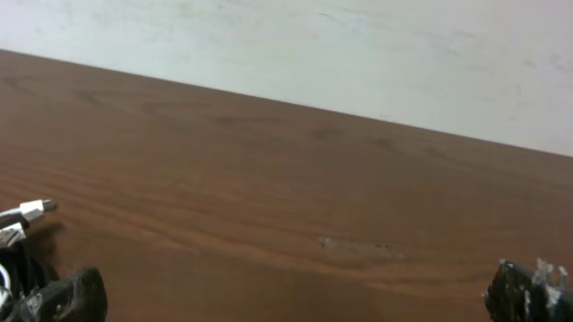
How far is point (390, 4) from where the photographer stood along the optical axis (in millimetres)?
531

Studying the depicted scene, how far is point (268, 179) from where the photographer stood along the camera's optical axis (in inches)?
16.86

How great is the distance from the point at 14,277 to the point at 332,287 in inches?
8.90

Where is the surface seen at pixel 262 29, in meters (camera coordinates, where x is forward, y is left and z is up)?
(0.564, 0.035, 0.193)

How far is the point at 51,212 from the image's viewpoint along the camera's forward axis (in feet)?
1.102

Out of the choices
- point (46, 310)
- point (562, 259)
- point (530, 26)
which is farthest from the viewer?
point (530, 26)

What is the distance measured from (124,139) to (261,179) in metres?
0.171

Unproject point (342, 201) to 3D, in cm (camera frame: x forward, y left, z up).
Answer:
(41.4, -6.1, -4.4)

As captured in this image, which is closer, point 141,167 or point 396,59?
point 141,167

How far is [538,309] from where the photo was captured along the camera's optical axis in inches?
3.04

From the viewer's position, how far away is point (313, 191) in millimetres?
423

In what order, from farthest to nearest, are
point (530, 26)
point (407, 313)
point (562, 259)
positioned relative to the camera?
point (530, 26) > point (562, 259) > point (407, 313)

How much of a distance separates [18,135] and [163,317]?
0.983 ft

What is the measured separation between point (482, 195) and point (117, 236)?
0.410 m

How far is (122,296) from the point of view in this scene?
0.904ft

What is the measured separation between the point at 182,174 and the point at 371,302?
231 millimetres

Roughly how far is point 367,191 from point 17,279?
1.090 feet

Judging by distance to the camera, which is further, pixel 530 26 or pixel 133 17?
pixel 133 17

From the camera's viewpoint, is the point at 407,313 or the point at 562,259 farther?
the point at 562,259

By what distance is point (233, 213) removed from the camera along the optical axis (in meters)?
0.371

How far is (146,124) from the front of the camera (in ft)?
1.606

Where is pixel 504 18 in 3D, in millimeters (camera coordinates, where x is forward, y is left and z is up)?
(525, -301, 197)

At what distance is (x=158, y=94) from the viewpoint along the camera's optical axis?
56.9 centimetres
